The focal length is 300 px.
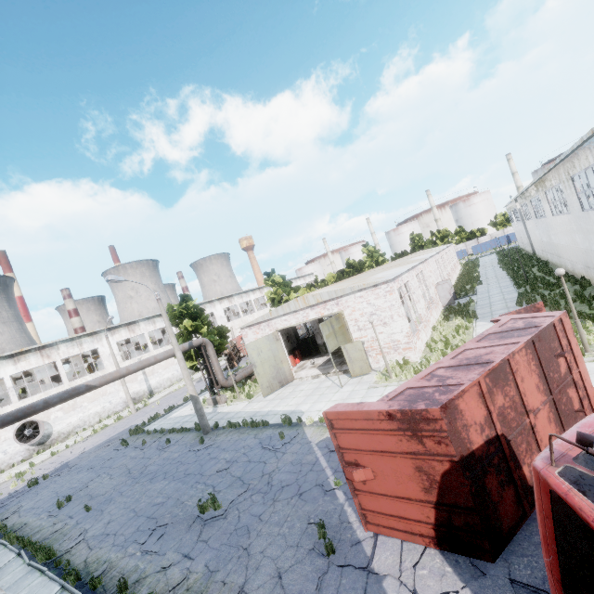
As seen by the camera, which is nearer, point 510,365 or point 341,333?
point 510,365

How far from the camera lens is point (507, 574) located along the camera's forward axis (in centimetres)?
529

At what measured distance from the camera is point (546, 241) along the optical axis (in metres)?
29.2

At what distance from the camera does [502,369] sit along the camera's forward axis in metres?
6.52

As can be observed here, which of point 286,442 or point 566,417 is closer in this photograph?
point 566,417

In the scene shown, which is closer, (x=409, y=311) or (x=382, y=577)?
(x=382, y=577)

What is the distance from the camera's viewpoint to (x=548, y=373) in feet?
23.5

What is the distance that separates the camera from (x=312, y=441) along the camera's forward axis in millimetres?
12445

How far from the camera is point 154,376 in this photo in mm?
38688

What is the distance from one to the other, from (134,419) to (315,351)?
18.7 metres

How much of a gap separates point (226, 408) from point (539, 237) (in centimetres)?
3559

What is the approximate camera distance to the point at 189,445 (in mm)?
16547

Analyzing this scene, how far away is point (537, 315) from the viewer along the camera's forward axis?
8383mm

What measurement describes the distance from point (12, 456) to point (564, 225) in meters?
48.8

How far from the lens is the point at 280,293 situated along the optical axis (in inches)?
1401

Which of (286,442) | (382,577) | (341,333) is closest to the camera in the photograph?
(382,577)

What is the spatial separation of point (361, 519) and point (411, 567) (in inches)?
54.1

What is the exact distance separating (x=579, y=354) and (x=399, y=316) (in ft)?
30.9

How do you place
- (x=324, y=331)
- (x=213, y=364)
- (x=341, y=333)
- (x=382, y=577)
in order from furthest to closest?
(x=213, y=364), (x=341, y=333), (x=324, y=331), (x=382, y=577)

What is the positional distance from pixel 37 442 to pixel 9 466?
2.38 meters

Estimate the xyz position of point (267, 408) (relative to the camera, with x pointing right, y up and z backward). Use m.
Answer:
(-1.79, -6.87, -18.23)

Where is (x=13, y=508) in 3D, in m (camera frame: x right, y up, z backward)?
(-16.14, -12.02, -16.91)

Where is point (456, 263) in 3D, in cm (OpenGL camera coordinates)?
(2794, 595, -5212)
